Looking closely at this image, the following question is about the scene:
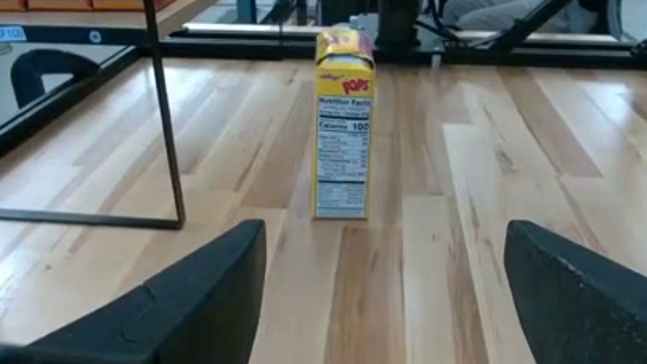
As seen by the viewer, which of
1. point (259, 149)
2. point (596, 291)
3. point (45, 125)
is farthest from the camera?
point (45, 125)

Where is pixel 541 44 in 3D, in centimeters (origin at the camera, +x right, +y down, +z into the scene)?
(31.7, -20.1, 73.1)

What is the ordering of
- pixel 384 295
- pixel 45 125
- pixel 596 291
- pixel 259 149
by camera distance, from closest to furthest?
pixel 596 291
pixel 384 295
pixel 259 149
pixel 45 125

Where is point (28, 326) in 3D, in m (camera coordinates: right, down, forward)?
(-0.170, 0.083, 0.309)

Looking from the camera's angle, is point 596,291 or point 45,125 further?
point 45,125

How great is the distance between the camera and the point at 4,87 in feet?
10.119

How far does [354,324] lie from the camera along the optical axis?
305mm

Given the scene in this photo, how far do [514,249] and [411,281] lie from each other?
0.240 m

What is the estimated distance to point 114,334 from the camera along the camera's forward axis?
62mm

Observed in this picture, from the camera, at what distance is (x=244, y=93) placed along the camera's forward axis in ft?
2.059

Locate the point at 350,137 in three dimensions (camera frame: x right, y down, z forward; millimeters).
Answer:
(19, -31, 359)

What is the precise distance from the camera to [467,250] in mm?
360

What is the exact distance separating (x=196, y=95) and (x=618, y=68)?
570mm

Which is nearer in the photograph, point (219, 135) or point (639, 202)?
point (639, 202)

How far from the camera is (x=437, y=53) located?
0.701m

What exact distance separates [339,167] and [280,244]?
6.9 cm

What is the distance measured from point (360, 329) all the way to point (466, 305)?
68mm

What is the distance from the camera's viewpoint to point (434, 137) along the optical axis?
0.515m

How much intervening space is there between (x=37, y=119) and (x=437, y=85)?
45.3 cm

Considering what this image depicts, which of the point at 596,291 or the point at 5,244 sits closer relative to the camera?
the point at 596,291

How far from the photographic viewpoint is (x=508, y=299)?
31.9cm

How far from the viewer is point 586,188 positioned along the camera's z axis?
16.85 inches
